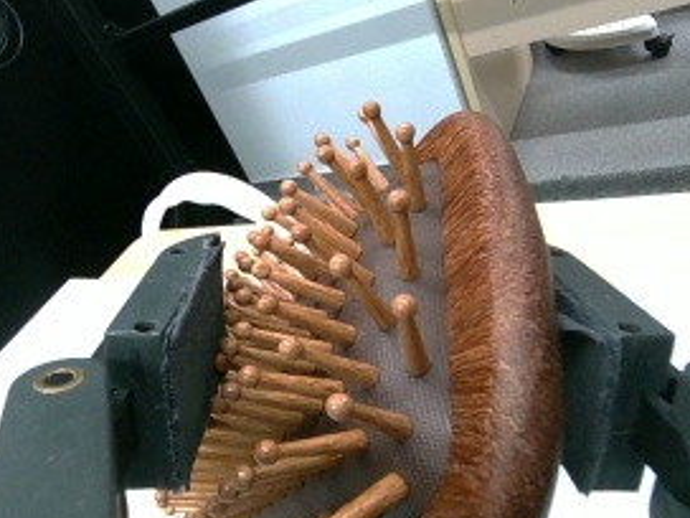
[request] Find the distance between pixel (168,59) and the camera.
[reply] Roughly 129 centimetres from the viewpoint.
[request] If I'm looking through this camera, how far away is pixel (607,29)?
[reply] That's 158 centimetres.
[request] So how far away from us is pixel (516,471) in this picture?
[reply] Pixel (516,471) sits about 7 centimetres away.
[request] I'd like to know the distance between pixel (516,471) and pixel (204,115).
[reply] I get 142 centimetres.
